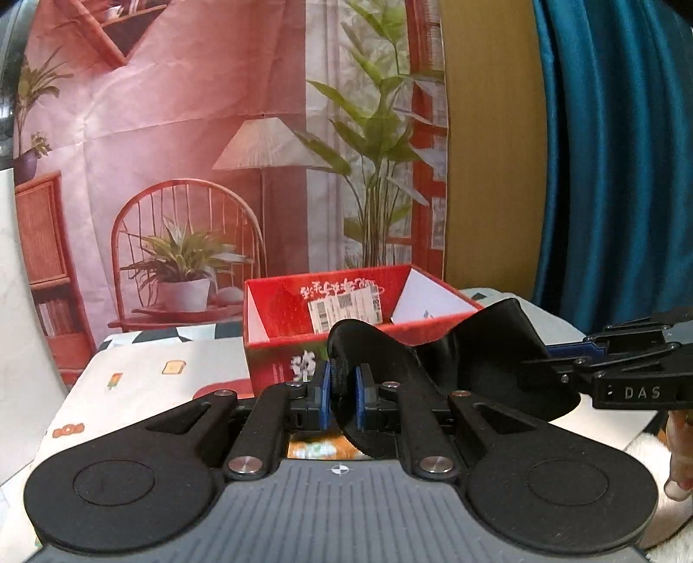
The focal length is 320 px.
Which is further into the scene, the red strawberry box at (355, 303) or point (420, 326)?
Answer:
the red strawberry box at (355, 303)
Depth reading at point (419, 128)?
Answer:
The camera is 74.0 cm from point (419, 128).
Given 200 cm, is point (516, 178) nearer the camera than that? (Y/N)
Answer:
Y
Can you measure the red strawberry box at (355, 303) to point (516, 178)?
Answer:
60.8 cm
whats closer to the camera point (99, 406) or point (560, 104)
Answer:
Point (99, 406) is closest.
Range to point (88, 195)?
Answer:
Depth: 58.3 cm.
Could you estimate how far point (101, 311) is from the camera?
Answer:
It's about 68.6 cm away.
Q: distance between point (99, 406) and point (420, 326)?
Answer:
I get 47.7 cm.
